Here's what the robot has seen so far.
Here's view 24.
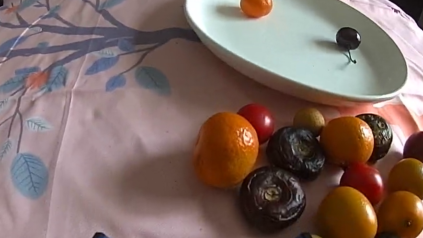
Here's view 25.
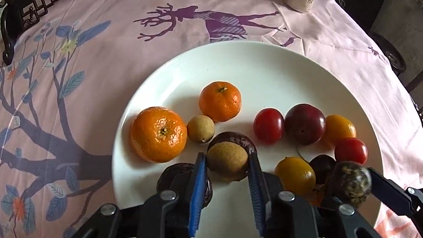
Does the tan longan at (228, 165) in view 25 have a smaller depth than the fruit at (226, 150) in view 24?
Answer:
yes
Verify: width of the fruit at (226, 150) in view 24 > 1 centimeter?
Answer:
yes
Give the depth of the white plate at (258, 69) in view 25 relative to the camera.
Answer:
approx. 22.1 centimeters
